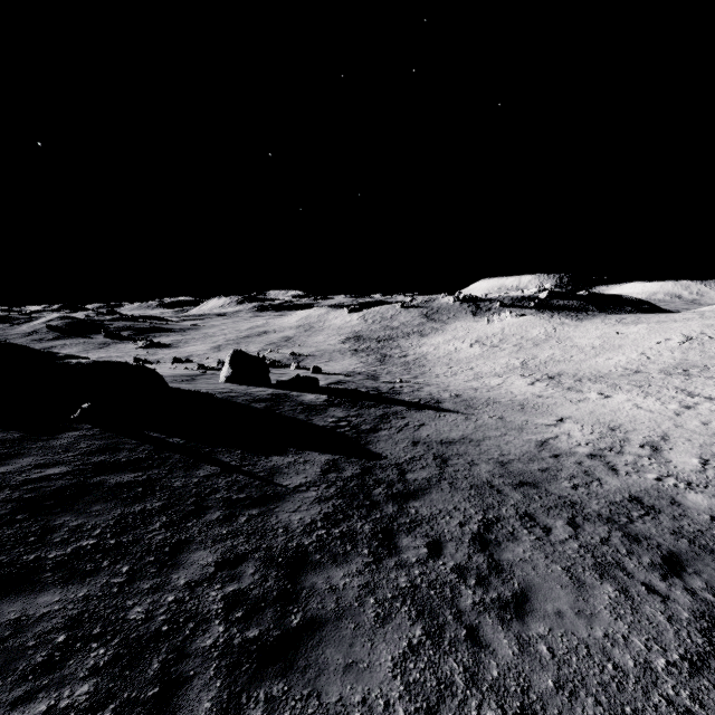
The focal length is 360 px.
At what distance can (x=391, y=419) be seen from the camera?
18.5 meters

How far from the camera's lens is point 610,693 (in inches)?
188

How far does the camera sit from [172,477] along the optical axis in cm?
913

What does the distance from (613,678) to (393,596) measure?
125 inches

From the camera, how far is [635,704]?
4645 mm

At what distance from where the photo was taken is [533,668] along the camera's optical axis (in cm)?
502

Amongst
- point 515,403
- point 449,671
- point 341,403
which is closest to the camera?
point 449,671

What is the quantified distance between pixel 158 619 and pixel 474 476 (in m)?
9.58

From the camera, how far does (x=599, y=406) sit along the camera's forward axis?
893 inches

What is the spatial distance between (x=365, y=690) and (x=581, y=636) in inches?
146

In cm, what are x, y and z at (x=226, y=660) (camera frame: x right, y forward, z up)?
(-166, 451, -383)

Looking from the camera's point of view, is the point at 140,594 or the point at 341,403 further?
the point at 341,403

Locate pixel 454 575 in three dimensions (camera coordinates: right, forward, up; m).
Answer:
(1.84, 6.82, -4.17)

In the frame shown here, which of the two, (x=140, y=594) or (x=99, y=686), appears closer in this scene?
(x=99, y=686)

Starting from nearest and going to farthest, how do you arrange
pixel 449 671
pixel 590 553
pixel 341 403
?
pixel 449 671, pixel 590 553, pixel 341 403

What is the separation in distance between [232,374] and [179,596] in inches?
848

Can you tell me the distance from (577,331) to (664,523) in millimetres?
57046

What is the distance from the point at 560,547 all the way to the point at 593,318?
69494mm

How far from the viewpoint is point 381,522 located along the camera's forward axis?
27.8 feet

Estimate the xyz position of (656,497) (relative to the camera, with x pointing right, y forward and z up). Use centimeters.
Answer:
(916, 1095, -430)

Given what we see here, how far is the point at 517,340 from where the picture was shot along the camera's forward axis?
61.9m

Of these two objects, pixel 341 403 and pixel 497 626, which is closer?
pixel 497 626

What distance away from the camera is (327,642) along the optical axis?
16.4 feet
